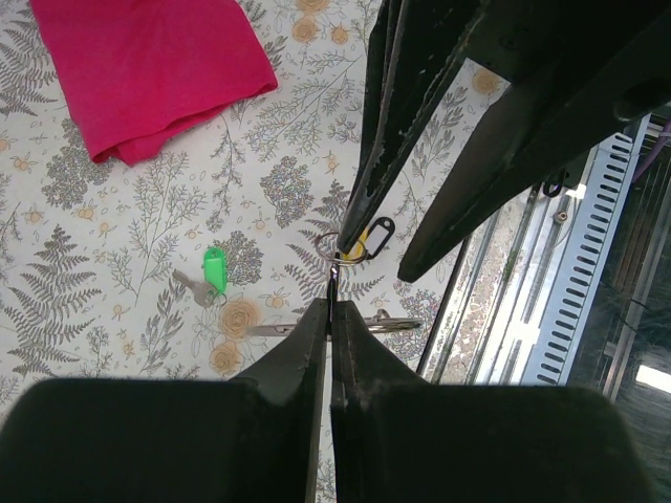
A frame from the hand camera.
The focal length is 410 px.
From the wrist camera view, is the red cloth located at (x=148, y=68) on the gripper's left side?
yes
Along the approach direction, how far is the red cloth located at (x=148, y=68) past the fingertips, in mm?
Approximately 341 millimeters.
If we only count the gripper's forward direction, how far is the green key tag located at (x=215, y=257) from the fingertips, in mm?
183 millimeters ahead.
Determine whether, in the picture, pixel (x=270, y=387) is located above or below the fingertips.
In the picture, pixel (x=270, y=387) is below the fingertips.
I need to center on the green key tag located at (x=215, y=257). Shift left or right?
Left, as far as I can tell.
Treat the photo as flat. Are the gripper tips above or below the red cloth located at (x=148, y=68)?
The gripper tips appear below the red cloth located at (x=148, y=68) in the photo.
